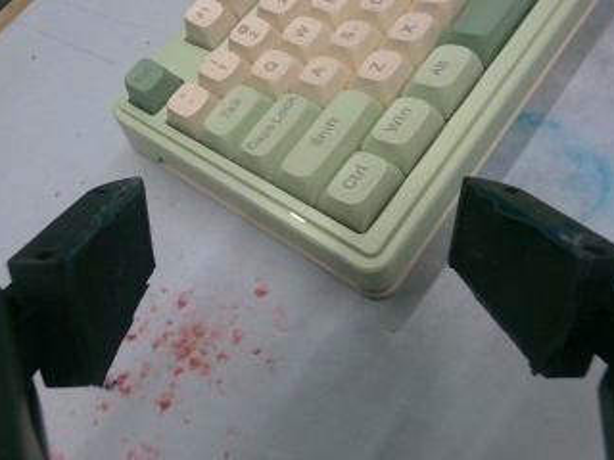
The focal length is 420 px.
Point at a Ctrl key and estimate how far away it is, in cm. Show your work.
Position in the image: (365, 183)
Endpoints: (340, 219), (382, 159)
Span in the image = sqrt((382 - 340)^2 + (219 - 159)^2) = 73 px
Actual span ≈ 2.2 cm
Distance = focal length * actual span / span in the image = 420 * 2.2 / 73 = 12.7 cm
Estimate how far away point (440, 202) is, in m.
0.127
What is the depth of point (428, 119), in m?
0.126
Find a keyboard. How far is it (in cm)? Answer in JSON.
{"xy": [323, 108], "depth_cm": 14.5}
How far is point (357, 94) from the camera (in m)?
0.137
